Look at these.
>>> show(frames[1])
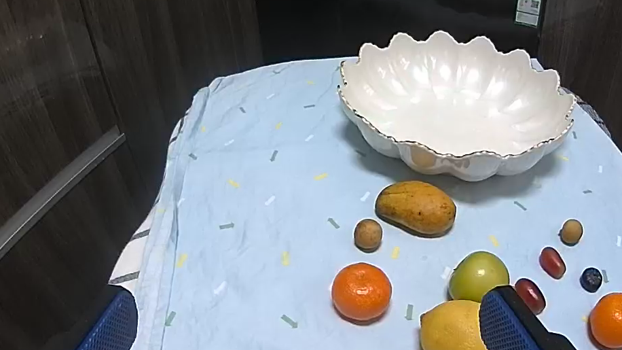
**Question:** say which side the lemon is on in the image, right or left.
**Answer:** right

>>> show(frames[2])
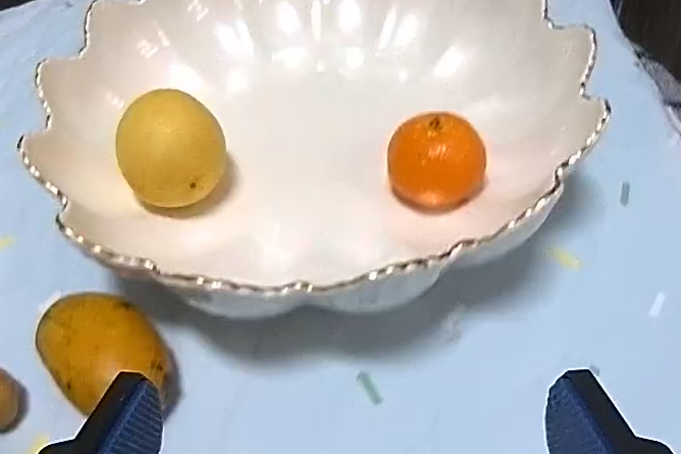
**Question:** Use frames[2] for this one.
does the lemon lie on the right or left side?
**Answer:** left

